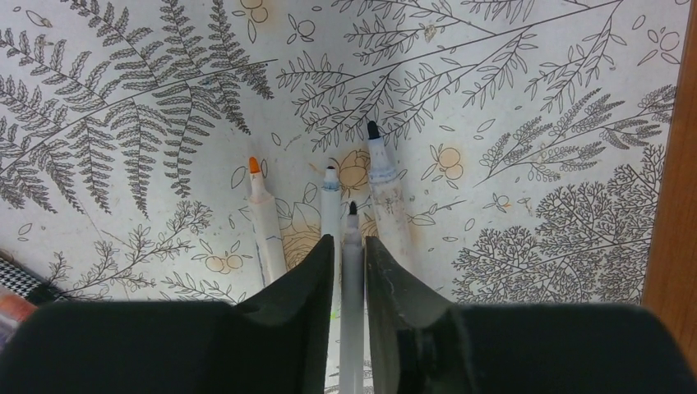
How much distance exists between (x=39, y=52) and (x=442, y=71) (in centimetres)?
17.0

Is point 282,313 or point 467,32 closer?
point 282,313

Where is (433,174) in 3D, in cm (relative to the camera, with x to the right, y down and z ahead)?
(3.9, -1.3, 17.1)

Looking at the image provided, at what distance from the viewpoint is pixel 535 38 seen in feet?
0.497

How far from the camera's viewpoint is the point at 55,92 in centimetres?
15.1

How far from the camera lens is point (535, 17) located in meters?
0.148

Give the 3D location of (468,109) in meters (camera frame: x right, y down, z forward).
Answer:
(0.053, -0.041, 0.161)

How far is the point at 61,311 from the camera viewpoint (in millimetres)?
34

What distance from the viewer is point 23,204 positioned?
0.168m

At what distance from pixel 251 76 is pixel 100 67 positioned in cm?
6.3

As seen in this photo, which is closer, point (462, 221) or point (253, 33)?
point (253, 33)

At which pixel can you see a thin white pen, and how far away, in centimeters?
[352, 220], 16.1 centimeters

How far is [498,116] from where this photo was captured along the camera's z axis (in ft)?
0.532

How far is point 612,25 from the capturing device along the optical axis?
0.495 ft

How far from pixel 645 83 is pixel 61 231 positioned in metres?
0.285

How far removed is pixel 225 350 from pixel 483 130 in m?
0.154

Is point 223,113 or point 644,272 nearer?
point 223,113

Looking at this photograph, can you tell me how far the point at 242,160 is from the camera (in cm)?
16.5
